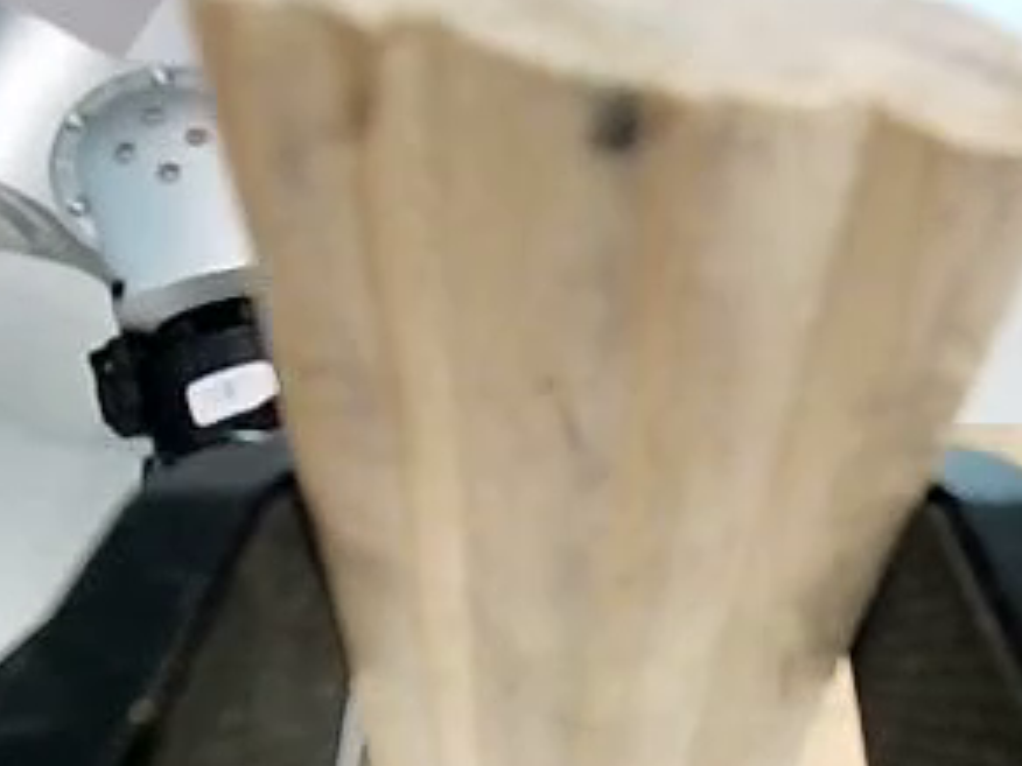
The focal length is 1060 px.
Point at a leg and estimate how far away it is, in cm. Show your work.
Location: (603, 547)
Opposite edges: (314, 511), (987, 346)
Size in the image = √((987 - 314)² + (511 - 346)²) = 693 px
Real size ≈ 4.6 cm
Distance from the camera = focal length · real size / size in the image = 1060 · 4.6 / 693 = 7.0 cm
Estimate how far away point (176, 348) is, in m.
0.268
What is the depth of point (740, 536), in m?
0.071
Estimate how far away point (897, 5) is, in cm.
6.5
